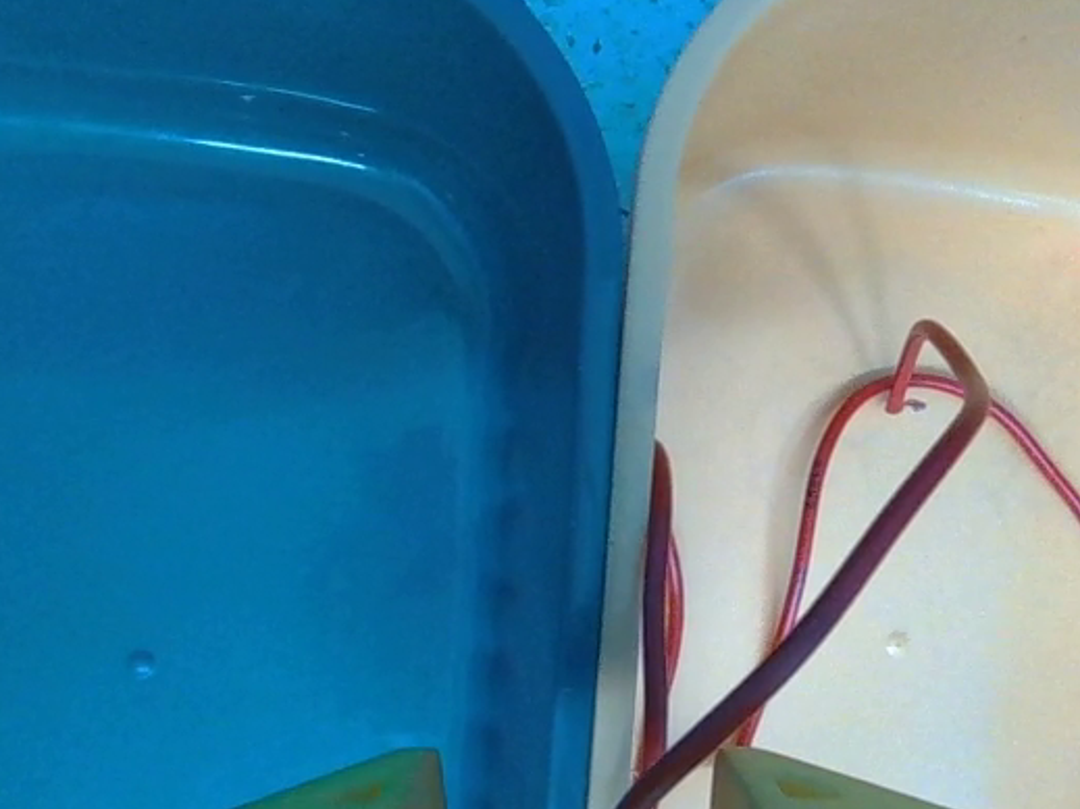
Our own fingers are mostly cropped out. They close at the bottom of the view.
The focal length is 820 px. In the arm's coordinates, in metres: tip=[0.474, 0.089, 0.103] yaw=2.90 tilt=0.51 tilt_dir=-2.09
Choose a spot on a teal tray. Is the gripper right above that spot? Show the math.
Teal tray: at (211, 437)
Where the gripper would land: (555, 738)
Offset right in the image ≈ -0.063 m
Offset up in the image ≈ 0.048 m
Image right, in the arm's axes = (cos(yaw), sin(yaw)) = (cos(2.90), sin(2.90)) = (-0.971, 0.239)
Image up, in the arm's axes = (-sin(yaw), cos(yaw)) = (-0.239, -0.971)
Move = offset right · image right + offset up · image up = -0.063 · (-0.971, 0.239) + 0.048 · (-0.239, -0.971) = (0.050, -0.062) m
New position = tip + move = (0.474, 0.089) + (0.050, -0.062) = (0.524, 0.027) m
Distance to move = √(0.050² + (-0.062)²) = 0.080 m
Lined up (within 0.02 m)? 0.080 ≥ 0.02, so no
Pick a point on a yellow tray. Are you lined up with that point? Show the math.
Yellow tray: at (897, 211)
Where the gripper would land: (555, 738)
Offset right in the image ≈ 0.087 m
Offset up in the image ≈ 0.100 m
Image right, in the arm's axes = (cos(yaw), sin(yaw)) = (cos(2.90), sin(2.90)) = (-0.971, 0.239)
Image up, in the arm's axes = (-sin(yaw), cos(yaw)) = (-0.239, -0.971)
Move = offset right · image right + offset up · image up = 0.087 · (-0.971, 0.239) + 0.100 · (-0.239, -0.971) = (-0.108, -0.076) m
New position = tip + move = (0.474, 0.089) + (-0.108, -0.076) = (0.366, 0.013) m
Distance to move = √((-0.108)² + (-0.076)²) = 0.132 m
Lined up (within 0.02 m)? 0.132 ≥ 0.02, so no
